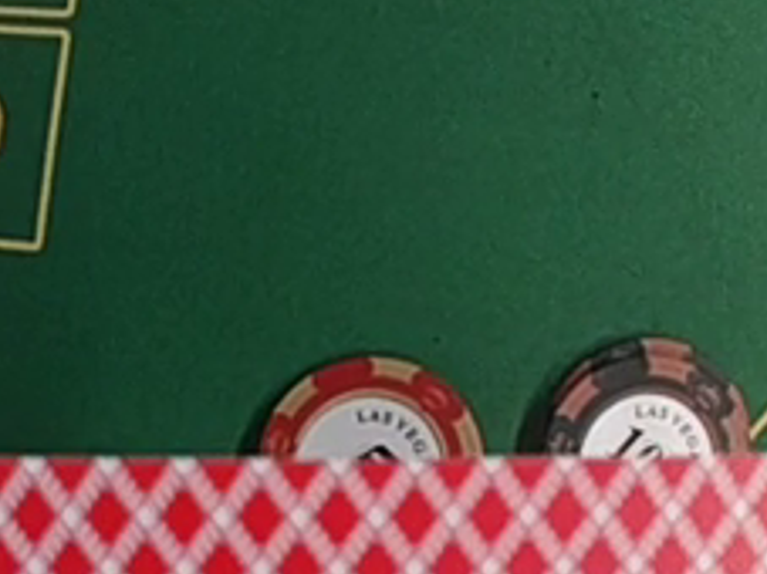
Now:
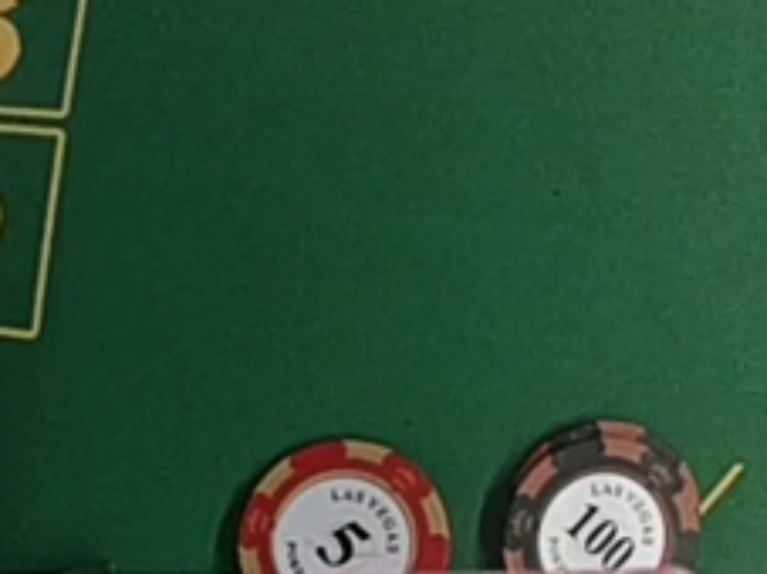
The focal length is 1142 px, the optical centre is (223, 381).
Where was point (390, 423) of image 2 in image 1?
[419, 339]
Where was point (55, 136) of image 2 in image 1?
[60, 37]
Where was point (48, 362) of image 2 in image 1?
[53, 277]
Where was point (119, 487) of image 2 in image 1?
[129, 409]
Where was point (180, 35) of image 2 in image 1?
out of view
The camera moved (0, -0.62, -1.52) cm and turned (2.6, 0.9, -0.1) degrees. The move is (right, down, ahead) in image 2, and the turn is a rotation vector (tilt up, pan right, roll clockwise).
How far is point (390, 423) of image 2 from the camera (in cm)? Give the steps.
Same point in image 1: (419, 339)
Lens distortion: small
Without the rotation = (419, 339) rotated by (-2.6, -0.9, 0.1) degrees = (400, 391)
Disparity in y = 391 - 423 = -32 px
Pixels from centre = 391 - 381 = 10 px
Depth = (focal length · move down - pixels from centre · move ahead) / disparity = (1142 · (-0.62) - 10 · (-1.52)) / (-32) = (-708.04 - (-15.2)) / (-32) = -692.84 / (-32) = 21.7 cm
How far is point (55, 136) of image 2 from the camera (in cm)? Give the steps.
Same point in image 1: (60, 37)
Lens distortion: too large to triangulate
Estimated depth ≈ 22.7 cm
